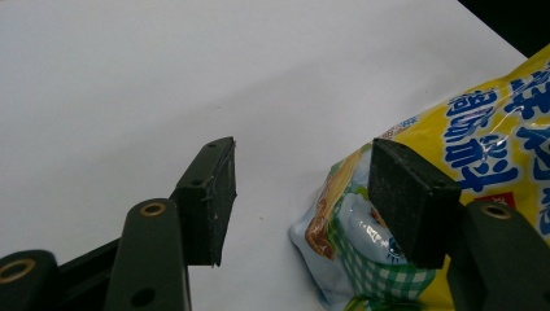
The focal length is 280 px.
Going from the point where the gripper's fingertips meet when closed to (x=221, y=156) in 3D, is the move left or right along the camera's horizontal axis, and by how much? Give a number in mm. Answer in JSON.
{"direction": "left", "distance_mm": 27}

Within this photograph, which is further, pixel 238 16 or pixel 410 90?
pixel 410 90

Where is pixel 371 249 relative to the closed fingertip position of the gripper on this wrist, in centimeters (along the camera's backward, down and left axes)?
(-1.3, 3.5, -3.4)

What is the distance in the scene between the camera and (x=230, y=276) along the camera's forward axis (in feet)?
0.571

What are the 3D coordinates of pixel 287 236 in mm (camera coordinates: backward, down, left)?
(-198, 57, -9)

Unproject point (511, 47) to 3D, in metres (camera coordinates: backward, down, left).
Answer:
(-0.466, -0.181, -0.395)

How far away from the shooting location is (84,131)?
0.618 feet

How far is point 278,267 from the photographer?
0.186m

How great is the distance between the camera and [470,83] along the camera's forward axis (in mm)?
376

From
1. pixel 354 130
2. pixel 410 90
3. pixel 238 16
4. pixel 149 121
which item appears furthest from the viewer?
pixel 410 90

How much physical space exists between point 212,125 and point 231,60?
76mm

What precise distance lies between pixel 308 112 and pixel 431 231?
0.643ft

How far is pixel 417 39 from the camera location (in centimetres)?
38.6

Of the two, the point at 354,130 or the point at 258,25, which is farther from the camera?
the point at 258,25

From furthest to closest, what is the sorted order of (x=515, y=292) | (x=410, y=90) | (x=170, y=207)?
(x=410, y=90) → (x=170, y=207) → (x=515, y=292)

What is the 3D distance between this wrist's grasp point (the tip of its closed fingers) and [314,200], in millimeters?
110

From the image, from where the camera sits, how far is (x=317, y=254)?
169 millimetres

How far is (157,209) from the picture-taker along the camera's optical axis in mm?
71

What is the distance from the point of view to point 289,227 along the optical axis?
0.202 metres

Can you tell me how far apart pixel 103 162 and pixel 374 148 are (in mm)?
169

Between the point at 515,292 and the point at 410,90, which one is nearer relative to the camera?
the point at 515,292

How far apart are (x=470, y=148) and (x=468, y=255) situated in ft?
0.216

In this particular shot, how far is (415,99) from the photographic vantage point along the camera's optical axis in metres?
0.322

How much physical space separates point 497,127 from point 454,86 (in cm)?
30.1

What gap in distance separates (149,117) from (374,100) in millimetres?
220

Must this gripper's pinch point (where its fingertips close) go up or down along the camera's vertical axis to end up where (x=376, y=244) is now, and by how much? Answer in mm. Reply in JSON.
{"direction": "down", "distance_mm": 32}

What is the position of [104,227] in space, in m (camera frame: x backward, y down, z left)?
(-0.165, 0.042, 0.101)
